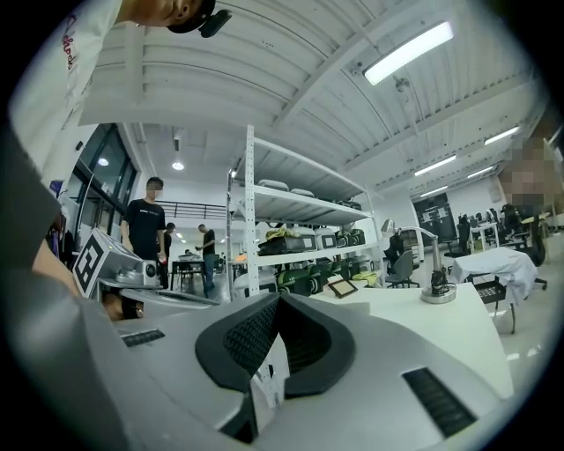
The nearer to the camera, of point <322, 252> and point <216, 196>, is point <322, 252>.
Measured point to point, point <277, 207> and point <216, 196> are 5.86 meters apart.
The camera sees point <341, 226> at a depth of 2.18 meters.
